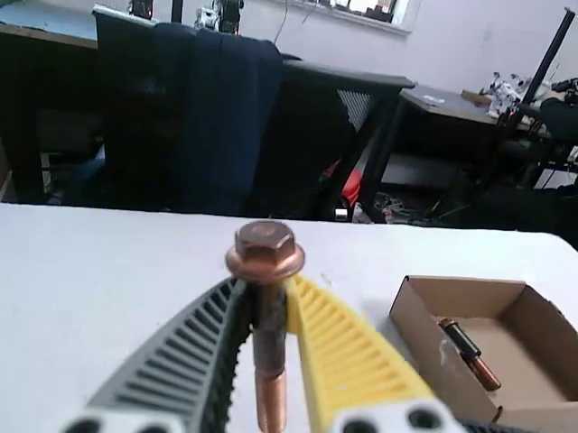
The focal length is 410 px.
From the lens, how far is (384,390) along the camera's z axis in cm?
8.4

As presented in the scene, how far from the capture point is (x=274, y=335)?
4.63 inches

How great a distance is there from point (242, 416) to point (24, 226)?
0.823ft

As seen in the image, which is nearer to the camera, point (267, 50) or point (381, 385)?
point (381, 385)

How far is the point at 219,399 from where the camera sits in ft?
0.287

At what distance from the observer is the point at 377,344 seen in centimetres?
9.4

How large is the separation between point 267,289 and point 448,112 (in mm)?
1415

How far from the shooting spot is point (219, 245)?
0.411 meters

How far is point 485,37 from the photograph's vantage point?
1.785m

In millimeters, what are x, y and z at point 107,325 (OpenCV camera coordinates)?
(-125, 83, 298)

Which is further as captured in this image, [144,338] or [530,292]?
[530,292]

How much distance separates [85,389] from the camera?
0.836ft

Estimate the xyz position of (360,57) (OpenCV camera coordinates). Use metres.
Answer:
(0.338, -0.649, 1.730)

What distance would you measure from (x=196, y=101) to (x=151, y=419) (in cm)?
40.8

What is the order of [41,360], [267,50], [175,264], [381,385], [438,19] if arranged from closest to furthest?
[381,385] → [41,360] → [175,264] → [267,50] → [438,19]

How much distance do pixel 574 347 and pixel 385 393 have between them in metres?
0.374

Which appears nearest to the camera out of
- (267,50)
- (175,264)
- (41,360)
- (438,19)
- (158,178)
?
(41,360)

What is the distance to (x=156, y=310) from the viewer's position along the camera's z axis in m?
0.321

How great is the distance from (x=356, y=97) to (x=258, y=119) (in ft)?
0.547

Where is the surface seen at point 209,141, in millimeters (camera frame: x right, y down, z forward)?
(-80, -80, 465)

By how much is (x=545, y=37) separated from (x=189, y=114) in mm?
1994

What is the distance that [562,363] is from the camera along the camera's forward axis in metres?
0.366
